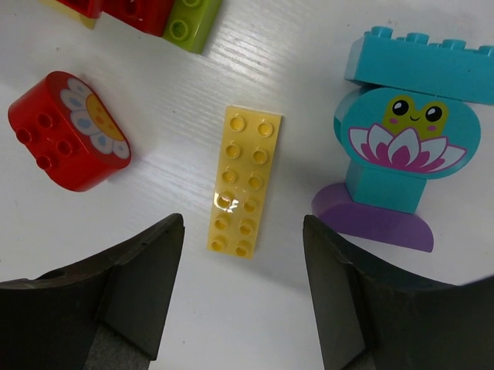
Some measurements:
From the image, the width of the flat yellow plate is estimated at 31 millimeters.
The true width of the red flower brick at (69, 131) is 50 millimeters.
The distance from the red flower brick at (69, 131) to the flat yellow plate at (243, 181) is 97 millimeters.
The distance from the camera to the cyan frog brick at (408, 127) is 140 millimeters.
The depth of the red flower brick at (69, 131) is 156 millimeters.
